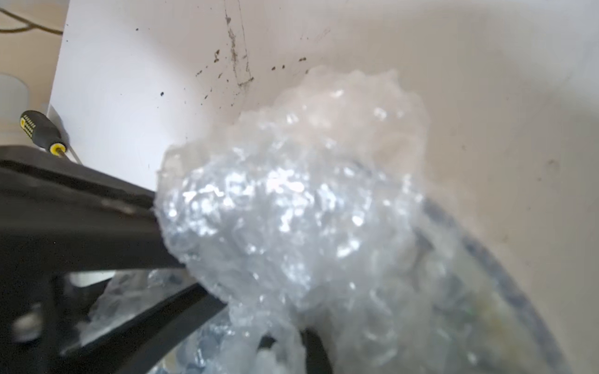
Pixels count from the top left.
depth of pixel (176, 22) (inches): 7.9
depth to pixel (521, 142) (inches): 3.7
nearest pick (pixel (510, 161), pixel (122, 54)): pixel (510, 161)
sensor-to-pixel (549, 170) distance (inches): 3.6
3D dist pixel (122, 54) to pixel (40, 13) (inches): 11.8
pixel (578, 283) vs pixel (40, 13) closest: pixel (578, 283)
